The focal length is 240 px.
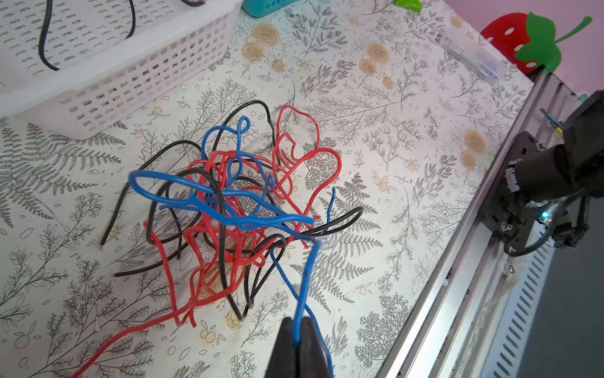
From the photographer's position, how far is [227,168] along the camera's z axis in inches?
10.00

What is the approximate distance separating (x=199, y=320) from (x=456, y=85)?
0.483m

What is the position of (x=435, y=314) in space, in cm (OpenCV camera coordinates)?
(15.0, 13.2, 27.6)

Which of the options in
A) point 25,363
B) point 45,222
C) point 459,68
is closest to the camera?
point 25,363

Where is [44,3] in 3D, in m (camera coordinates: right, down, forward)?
(-0.290, -0.197, 0.271)

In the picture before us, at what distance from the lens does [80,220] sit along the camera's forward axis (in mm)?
221

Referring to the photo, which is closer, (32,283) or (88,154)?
(32,283)

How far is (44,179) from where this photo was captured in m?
0.224

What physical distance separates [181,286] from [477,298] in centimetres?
33.1

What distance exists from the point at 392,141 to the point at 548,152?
19.6 centimetres

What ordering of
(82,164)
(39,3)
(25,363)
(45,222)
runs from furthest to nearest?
1. (39,3)
2. (82,164)
3. (45,222)
4. (25,363)

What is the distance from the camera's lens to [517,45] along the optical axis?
496 mm

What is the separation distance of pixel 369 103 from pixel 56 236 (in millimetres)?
374

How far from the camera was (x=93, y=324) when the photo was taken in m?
0.202

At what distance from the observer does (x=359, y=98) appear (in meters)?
0.348

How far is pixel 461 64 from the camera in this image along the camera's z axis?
0.430m

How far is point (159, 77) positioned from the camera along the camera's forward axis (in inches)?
9.45

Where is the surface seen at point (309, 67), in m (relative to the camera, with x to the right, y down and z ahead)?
(0.010, -0.159, 0.342)

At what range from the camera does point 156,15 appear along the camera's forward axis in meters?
0.303

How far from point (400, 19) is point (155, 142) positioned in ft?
1.434

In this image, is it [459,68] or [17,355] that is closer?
[17,355]

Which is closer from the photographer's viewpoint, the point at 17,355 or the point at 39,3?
the point at 17,355

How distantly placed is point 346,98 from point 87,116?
0.287 m
